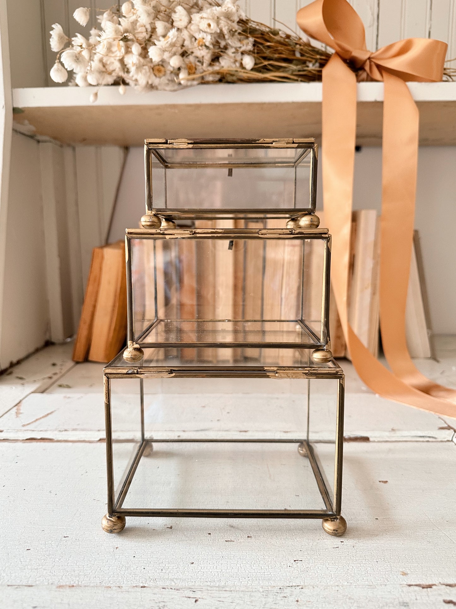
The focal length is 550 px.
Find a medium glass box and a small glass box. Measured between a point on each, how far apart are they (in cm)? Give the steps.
Medium glass box: pixel (228, 289), depth ≈ 42.1 cm
Small glass box: pixel (230, 178), depth ≈ 41.0 cm
Gap across the image ≈ 8.3 cm
Depth gap = 42.1 − 41.0 = 1.1 cm
Straight-line distance = √(gap across the image² + depth gap²) = √(8.3² + 1.1²) = 8.4 cm
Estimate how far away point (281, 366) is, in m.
0.365
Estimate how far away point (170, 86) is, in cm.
55.5
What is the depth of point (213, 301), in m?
0.419
